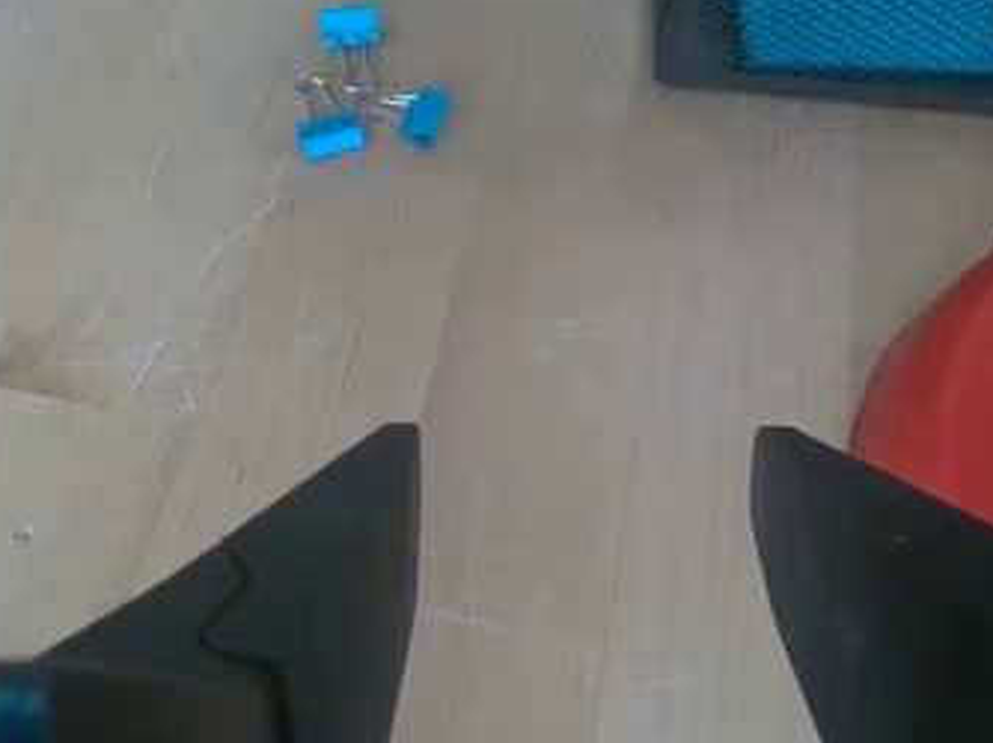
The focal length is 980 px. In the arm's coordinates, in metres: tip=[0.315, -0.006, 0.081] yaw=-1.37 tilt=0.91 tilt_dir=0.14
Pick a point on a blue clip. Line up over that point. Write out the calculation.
Blue clip: at (349, 22)
Where the gripper would land: (495, 675)
Gap right in the picture: about -0.039 m
Gap up in the picture: about 0.163 m
Picture right, in the arm's axes = (cos(yaw), sin(yaw)) = (cos(-1.37), sin(-1.37)) = (0.199, -0.980)
Picture up, in the arm's axes = (-sin(yaw), cos(yaw)) = (0.980, 0.199)
Move = gap right * picture right + gap up * picture up = -0.039 * (0.199, -0.980) + 0.163 * (0.980, 0.199) = (0.152, 0.071) m
New position = tip + move = (0.315, -0.006) + (0.152, 0.071) = (0.467, 0.065) m
Length of the move = sqrt(0.152^2 + 0.071^2) = 0.168 m
Already lined up (within 0.02 m)? 0.168 >= 0.02, so no
